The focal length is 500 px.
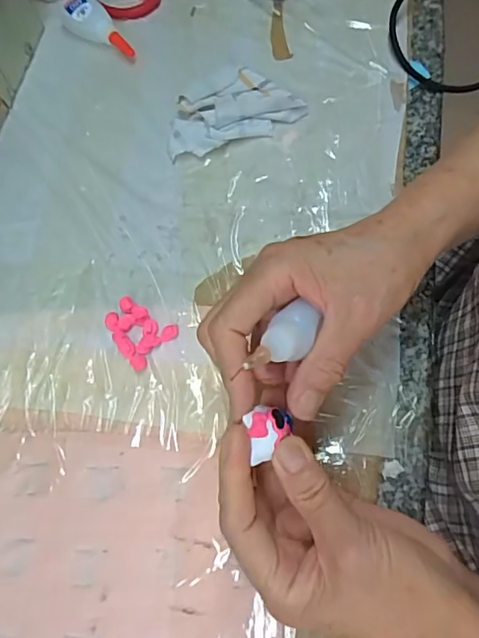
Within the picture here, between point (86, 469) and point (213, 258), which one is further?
point (213, 258)

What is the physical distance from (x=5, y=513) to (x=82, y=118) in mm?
306

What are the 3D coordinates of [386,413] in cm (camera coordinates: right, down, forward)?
(9.2, 5.8, 30.3)

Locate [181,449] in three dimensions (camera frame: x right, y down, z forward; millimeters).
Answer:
(-33, 78, 309)

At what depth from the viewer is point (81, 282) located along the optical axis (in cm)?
36.6

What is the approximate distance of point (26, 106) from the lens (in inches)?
17.81

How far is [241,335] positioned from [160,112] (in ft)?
0.857

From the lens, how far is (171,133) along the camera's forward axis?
1.321 feet

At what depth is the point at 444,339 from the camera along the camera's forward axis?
0.325 meters

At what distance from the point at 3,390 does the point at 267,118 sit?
0.272 m

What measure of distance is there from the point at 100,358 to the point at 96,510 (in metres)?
0.093

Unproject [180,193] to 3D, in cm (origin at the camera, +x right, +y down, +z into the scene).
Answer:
(-4.4, -9.6, 38.4)

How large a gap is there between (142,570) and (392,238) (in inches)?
8.89

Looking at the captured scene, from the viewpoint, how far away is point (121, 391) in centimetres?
32.9

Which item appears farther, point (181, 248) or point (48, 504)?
point (181, 248)

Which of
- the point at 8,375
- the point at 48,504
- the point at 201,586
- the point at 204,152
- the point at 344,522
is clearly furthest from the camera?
the point at 204,152

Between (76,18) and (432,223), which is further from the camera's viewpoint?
(76,18)

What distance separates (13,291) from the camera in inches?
14.72

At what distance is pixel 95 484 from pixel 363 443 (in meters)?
0.162

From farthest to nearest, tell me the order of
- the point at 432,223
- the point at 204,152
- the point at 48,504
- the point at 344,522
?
the point at 204,152 > the point at 48,504 > the point at 432,223 > the point at 344,522

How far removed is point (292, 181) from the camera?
37.4 centimetres

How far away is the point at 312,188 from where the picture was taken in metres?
0.368

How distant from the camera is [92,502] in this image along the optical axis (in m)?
0.307
